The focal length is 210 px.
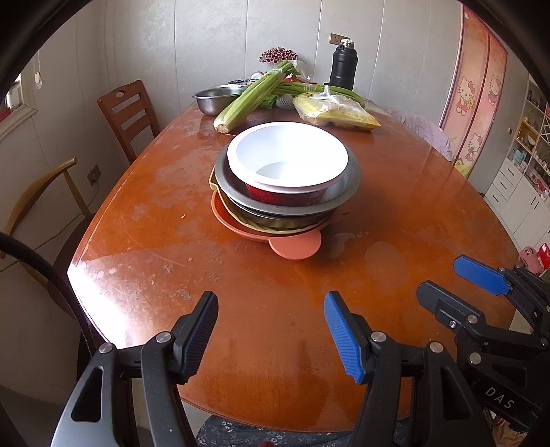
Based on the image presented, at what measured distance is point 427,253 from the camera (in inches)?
8.49

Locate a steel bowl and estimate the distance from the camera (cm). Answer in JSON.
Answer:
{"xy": [215, 100], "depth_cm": 43.4}

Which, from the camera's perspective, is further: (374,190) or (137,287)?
(374,190)

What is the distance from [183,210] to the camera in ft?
0.795

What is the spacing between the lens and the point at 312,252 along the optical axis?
176 mm

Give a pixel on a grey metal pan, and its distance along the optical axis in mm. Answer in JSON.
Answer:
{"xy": [347, 193], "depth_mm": 172}

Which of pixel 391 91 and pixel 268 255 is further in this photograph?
pixel 391 91

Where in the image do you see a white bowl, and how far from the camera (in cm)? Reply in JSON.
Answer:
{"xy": [287, 158], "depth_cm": 22.5}

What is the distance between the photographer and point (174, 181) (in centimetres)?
28.4

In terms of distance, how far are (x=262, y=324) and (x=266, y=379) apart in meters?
0.045

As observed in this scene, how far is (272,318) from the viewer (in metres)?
0.165

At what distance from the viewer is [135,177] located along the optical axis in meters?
0.295

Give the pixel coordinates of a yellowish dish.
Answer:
(223, 197)

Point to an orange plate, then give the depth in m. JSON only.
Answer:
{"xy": [296, 244], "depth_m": 0.180}

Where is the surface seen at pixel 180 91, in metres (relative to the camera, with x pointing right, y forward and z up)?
(-0.530, 0.910, 0.863)

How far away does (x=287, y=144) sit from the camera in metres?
0.216

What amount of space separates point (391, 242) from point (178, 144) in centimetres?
41.6

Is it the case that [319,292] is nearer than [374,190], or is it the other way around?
[319,292]

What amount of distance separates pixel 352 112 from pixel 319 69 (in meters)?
0.800

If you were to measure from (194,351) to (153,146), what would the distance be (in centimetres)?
45.2

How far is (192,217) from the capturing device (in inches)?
9.28

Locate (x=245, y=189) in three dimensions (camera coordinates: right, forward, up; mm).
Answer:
(-23, 176, 43)
